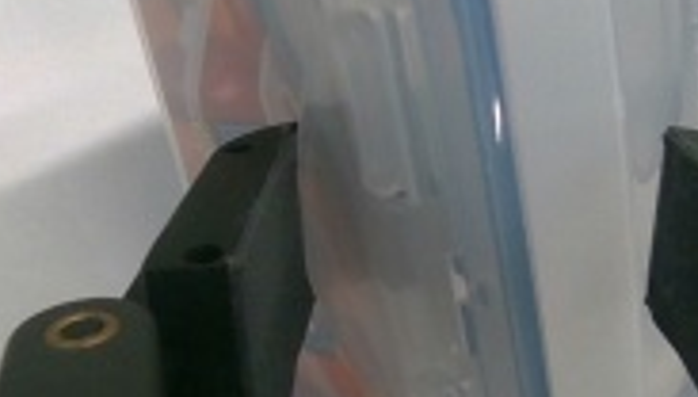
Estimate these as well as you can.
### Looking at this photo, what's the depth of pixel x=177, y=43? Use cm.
Looks like 14 centimetres.

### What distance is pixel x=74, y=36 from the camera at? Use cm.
Approximately 18 centimetres.

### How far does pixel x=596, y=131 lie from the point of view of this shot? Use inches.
4 inches.

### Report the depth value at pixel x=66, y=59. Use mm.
It's 174 millimetres away.

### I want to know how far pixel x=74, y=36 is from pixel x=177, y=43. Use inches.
~2 inches

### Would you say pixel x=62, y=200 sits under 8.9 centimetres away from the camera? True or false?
false

